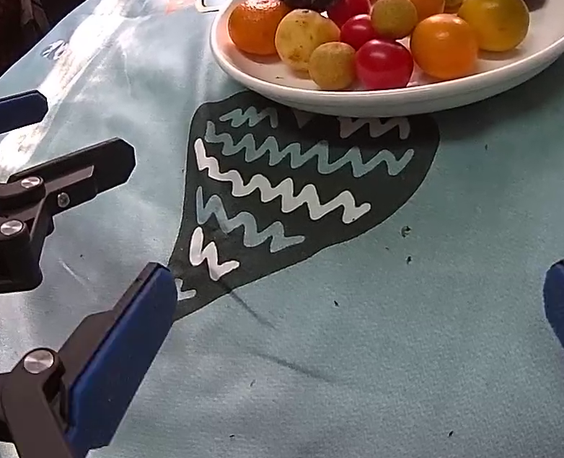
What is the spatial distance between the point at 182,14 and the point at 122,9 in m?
0.114

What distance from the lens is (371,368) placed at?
0.152m

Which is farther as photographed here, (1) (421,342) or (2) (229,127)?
(2) (229,127)

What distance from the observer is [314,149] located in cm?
22.8

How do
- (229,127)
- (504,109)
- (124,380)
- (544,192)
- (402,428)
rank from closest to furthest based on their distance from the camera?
1. (124,380)
2. (402,428)
3. (544,192)
4. (504,109)
5. (229,127)

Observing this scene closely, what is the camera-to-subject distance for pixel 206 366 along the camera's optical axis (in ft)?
0.563

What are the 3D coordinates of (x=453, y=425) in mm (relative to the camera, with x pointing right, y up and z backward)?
(52, -67, -128)

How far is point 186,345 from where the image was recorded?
0.593ft

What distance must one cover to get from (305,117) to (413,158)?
2.82 inches

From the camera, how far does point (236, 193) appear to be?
0.226 metres

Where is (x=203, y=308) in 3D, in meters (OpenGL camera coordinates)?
(-0.035, -0.035, -0.190)

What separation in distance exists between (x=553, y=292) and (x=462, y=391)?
5.1 centimetres

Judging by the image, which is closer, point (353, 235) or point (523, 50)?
point (353, 235)

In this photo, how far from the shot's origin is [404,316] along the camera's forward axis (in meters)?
0.159

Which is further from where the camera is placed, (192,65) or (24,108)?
(192,65)

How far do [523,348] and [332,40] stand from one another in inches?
7.60

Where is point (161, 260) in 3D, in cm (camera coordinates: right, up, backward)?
(-5.9, -1.7, -21.3)

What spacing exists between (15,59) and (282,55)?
1932 mm

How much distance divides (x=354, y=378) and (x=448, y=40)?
0.165m

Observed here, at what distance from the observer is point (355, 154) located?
217 mm

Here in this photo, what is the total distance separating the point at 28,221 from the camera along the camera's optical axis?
0.122 metres

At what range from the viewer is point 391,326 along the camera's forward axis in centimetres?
15.8

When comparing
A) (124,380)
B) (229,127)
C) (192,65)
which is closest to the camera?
(124,380)
